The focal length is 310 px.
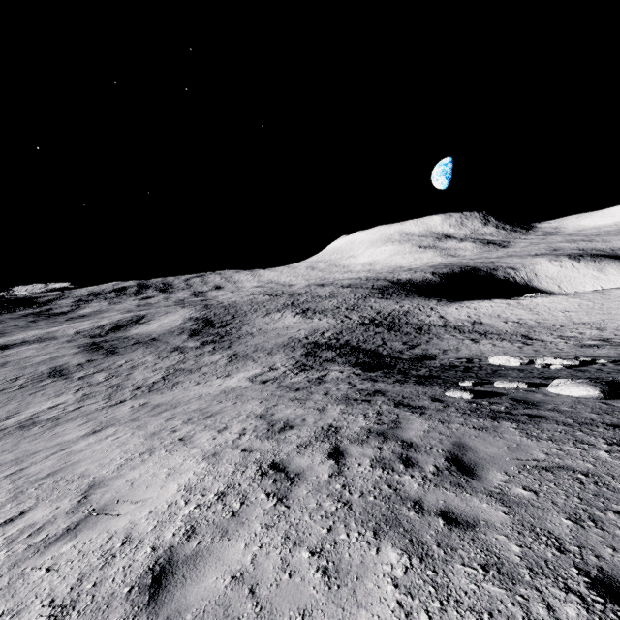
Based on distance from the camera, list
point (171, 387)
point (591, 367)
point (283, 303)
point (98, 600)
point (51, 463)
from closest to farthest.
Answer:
point (98, 600), point (51, 463), point (591, 367), point (171, 387), point (283, 303)

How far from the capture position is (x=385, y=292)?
76750 millimetres

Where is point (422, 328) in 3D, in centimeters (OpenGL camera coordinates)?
(1408, -236, -3869)

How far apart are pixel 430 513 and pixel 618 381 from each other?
9.47 metres

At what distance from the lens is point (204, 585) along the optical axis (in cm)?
298

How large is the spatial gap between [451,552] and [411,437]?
9.59 feet

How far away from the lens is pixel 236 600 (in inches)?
109

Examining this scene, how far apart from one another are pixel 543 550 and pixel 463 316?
4407 cm

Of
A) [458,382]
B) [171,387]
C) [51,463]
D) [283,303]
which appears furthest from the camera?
[283,303]

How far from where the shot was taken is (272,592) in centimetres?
277

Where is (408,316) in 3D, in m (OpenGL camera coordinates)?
(14.87, -0.95, -46.88)

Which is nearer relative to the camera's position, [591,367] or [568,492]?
[568,492]

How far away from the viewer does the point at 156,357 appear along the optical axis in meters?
33.7

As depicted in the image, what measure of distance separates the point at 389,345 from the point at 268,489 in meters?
27.4

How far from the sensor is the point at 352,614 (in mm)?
2434

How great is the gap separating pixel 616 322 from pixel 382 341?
20380mm

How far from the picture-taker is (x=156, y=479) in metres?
5.77

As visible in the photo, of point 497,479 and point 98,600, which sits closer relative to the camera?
point 98,600

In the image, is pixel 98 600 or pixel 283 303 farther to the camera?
pixel 283 303

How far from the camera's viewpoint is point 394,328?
131 ft

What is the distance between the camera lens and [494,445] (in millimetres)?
4980

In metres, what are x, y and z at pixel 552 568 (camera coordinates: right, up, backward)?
(2.00, -2.13, -2.56)

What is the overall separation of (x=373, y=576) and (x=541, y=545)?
1.55 m
